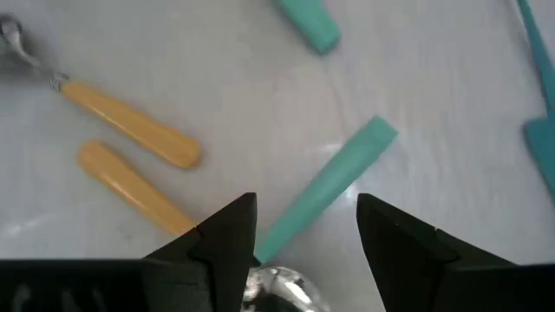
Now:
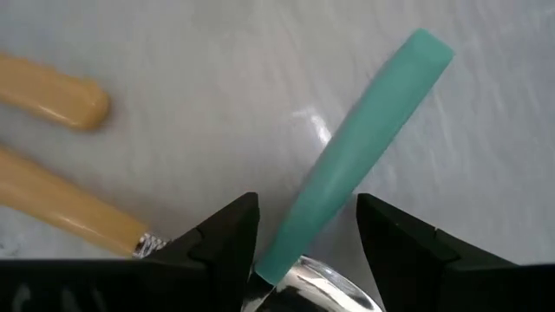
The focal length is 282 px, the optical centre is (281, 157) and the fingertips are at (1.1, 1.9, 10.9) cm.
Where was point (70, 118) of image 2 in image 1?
[174, 159]
